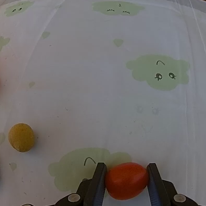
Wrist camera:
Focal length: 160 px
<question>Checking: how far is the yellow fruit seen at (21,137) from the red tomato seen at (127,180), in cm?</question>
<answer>They're about 8.8 centimeters apart.</answer>
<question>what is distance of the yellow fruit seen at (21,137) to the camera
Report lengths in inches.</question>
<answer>Depth: 4.5 inches.</answer>
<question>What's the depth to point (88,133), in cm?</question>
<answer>Roughly 13.0 centimeters from the viewpoint.</answer>
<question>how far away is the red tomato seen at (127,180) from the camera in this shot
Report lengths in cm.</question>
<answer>The camera is 9.7 centimeters from the red tomato seen at (127,180).</answer>
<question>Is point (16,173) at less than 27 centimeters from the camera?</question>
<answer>yes</answer>
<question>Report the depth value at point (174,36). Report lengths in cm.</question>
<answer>I'd estimate 17.4 centimeters.</answer>
